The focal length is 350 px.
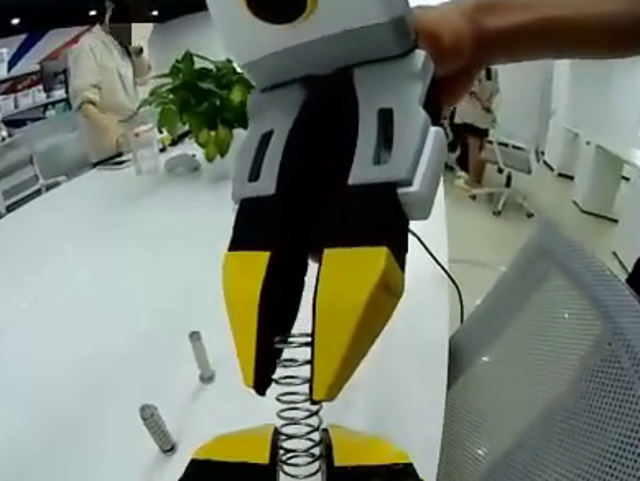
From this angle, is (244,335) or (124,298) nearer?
(244,335)

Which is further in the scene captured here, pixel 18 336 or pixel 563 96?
pixel 563 96

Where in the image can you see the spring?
(298, 409)

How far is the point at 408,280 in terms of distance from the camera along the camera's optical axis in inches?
17.92

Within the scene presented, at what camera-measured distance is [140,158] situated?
91.6 centimetres

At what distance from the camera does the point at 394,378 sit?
311mm

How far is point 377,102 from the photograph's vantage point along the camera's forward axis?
0.390 feet

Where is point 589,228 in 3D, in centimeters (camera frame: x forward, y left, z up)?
(252.9, -252.0, 17.3)

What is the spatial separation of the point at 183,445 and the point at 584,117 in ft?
17.023

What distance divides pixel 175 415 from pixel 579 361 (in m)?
0.346

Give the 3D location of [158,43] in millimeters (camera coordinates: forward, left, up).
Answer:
(5614, 3145, 4010)

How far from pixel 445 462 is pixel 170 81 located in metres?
0.901

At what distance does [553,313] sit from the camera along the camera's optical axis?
24.4 centimetres

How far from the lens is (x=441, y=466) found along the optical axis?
253 mm

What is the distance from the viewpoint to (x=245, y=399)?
288 mm

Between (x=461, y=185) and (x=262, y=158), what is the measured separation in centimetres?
345.0

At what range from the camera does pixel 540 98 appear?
4.130 meters

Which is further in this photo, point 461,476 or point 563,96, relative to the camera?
point 563,96
